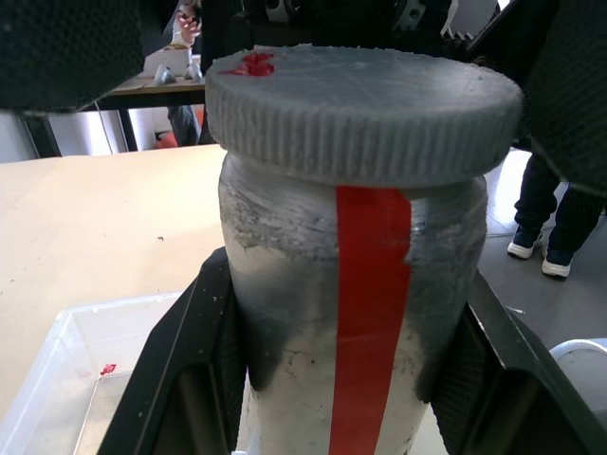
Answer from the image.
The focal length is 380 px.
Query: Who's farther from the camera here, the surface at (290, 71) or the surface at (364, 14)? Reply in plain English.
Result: When the surface at (290, 71) and the surface at (364, 14) are compared by camera distance, the farther is the surface at (364, 14).
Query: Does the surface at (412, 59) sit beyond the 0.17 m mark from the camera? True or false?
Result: false
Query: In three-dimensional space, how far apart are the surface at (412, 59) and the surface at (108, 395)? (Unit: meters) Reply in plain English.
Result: Measured in 3D, the distance from the surface at (412, 59) to the surface at (108, 395) is 0.246 m.
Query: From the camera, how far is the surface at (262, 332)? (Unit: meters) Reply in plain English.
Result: Looking through the camera, the surface at (262, 332) is about 0.066 m away.
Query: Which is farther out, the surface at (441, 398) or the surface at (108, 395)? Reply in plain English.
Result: Of the surface at (441, 398) and the surface at (108, 395), the more distant from the viewpoint is the surface at (108, 395).
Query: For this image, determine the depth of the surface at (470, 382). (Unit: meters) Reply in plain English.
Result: Along the camera's viewing axis, the surface at (470, 382) is 0.062 m out.
